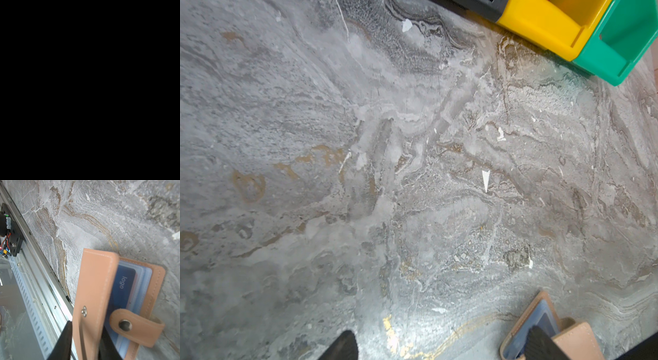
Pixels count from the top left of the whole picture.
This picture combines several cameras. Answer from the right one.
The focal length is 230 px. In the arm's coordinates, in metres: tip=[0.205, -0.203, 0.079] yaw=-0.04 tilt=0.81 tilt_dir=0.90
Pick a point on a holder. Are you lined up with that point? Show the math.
Holder: at (578, 349)
Spot straight below the gripper: (381, 307)
Gap right in the picture ≈ 0.145 m
Gap up in the picture ≈ -0.039 m
Picture right, in the arm's axes = (cos(yaw), sin(yaw)) = (cos(-0.04), sin(-0.04)) = (0.999, -0.040)
Picture up, in the arm's axes = (-sin(yaw), cos(yaw)) = (0.040, 0.999)
Move = gap right × picture right + gap up × picture up = 0.145 × (0.999, -0.040) + (-0.039) × (0.040, 0.999) = (0.143, -0.045) m
Target = tip + move = (0.205, -0.203) + (0.143, -0.045) = (0.348, -0.248) m
Length of the move = √(0.143² + (-0.045)²) = 0.150 m
Lined up (within 0.02 m)? 0.150 ≥ 0.02, so no
